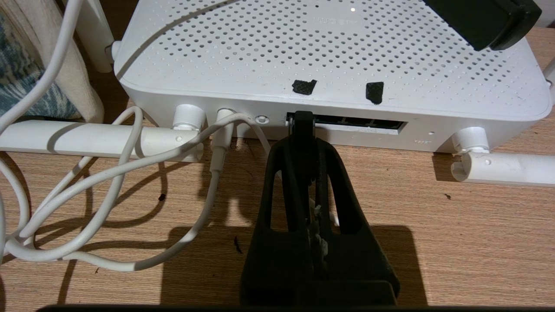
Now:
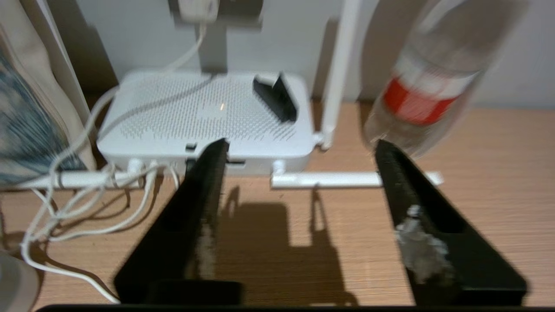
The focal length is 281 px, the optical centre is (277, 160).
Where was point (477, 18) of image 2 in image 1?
out of view
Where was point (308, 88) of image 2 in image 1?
out of view
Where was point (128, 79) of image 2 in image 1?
out of view
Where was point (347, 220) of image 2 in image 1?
out of view
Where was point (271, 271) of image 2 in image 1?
out of view
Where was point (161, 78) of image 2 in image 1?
out of view
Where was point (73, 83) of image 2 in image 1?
out of view
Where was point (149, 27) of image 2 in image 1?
out of view
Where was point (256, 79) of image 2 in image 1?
out of view
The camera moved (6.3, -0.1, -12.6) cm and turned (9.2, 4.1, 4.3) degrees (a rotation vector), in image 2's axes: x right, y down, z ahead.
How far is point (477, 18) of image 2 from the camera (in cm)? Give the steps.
Match in image 1: out of view, so can't triangulate
Estimated depth ≈ 18.6 cm
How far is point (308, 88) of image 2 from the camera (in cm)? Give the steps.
Match in image 1: out of view, so can't triangulate
Estimated depth ≈ 34.0 cm
